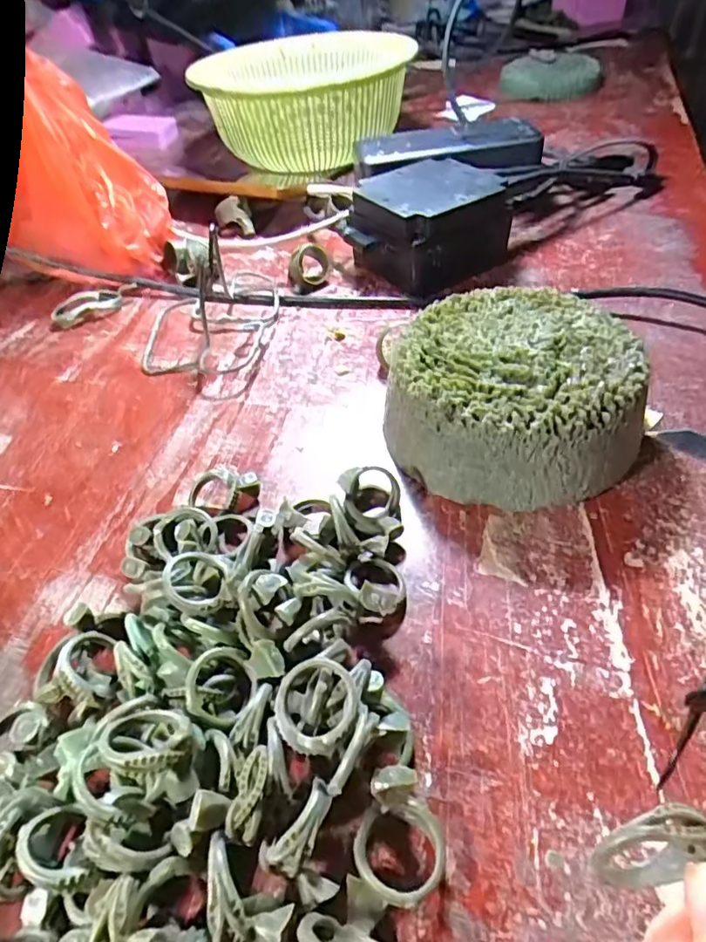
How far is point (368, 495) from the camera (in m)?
0.21
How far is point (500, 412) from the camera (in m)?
0.22
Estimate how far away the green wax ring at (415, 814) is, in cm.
14.9
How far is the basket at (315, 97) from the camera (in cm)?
52.0
